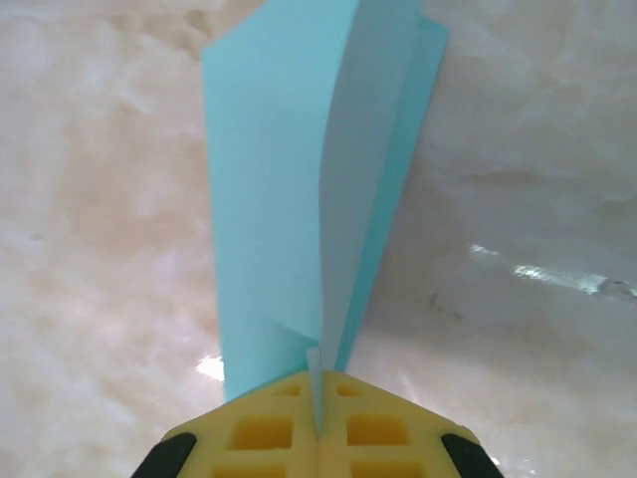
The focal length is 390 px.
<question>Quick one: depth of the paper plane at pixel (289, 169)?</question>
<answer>Around 0.148 m.</answer>
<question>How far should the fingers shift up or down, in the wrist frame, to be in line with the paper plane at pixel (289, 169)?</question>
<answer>Up by 0.033 m.</answer>
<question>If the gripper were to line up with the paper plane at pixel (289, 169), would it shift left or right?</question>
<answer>Left.</answer>
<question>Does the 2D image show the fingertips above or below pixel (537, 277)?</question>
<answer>Below.</answer>
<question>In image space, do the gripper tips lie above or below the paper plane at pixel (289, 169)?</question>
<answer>Below.</answer>
